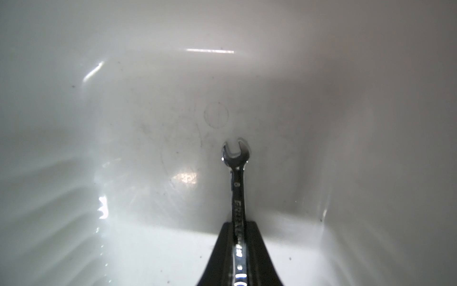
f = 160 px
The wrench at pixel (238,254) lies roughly 0.02 metres from the fingertips.
